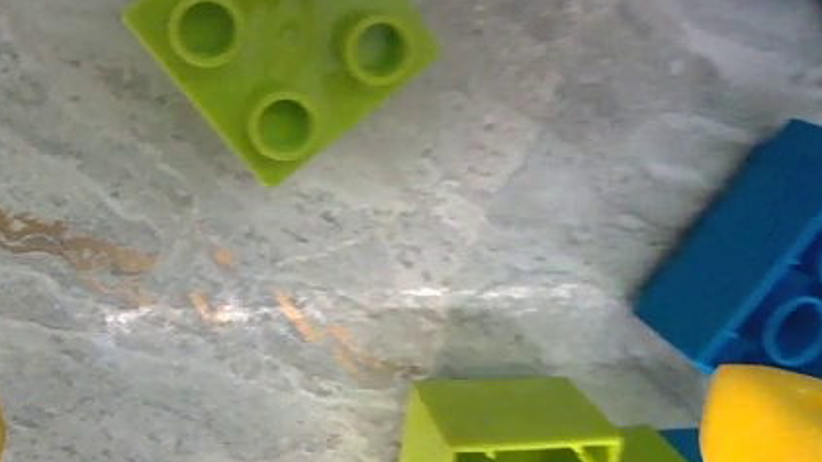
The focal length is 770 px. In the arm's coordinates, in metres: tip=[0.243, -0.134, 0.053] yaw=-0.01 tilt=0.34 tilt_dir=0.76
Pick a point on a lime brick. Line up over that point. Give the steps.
Lime brick: pixel (284, 30)
Spot straight below the gripper: (287, 278)
Error right in the image ≈ -0.002 m
Error up in the image ≈ 0.045 m
Image right, in the arm's axes = (cos(yaw), sin(yaw)) = (cos(-0.01), sin(-0.01)) = (1.000, -0.010)
Image up, in the arm's axes = (-sin(yaw), cos(yaw)) = (0.010, 1.000)
Move = error right × image right + error up × image up = -0.002 × (1.000, -0.010) + 0.045 × (0.010, 1.000) = (-0.002, 0.045) m
New position = tip + move = (0.243, -0.134) + (-0.002, 0.045) = (0.241, -0.089) m
Length of the move = √((-0.002)² + 0.045²) = 0.045 m
Lined up before moving (within 0.02 m)? 0.045 ≥ 0.02, so no
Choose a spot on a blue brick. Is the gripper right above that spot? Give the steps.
Blue brick: pixel (821, 241)
Spot straight below the gripper: (287, 278)
Error right in the image ≈ 0.091 m
Error up in the image ≈ 0.006 m
Image right, in the arm's axes = (cos(yaw), sin(yaw)) = (cos(-0.01), sin(-0.01)) = (1.000, -0.010)
Image up, in the arm's axes = (-sin(yaw), cos(yaw)) = (0.010, 1.000)
Move = error right × image right + error up × image up = 0.091 × (1.000, -0.010) + 0.006 × (0.010, 1.000) = (0.091, 0.005) m
New position = tip + move = (0.243, -0.134) + (0.091, 0.005) = (0.334, -0.129) m
Length of the move = √(0.091² + 0.005²) = 0.091 m
Lined up (within 0.02 m)? 0.091 ≥ 0.02, so no
